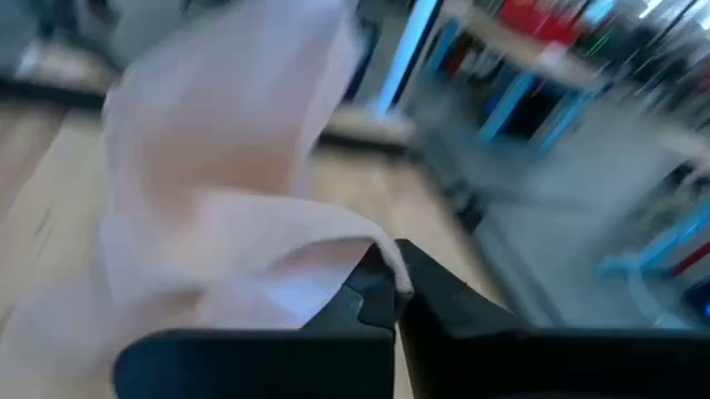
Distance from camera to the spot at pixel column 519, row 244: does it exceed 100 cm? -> yes
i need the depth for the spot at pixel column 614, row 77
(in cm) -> 310 cm
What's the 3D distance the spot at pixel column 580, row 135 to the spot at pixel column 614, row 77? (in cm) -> 105 cm
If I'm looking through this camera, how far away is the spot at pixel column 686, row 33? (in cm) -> 321 cm
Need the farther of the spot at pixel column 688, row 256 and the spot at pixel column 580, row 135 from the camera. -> the spot at pixel column 580, row 135
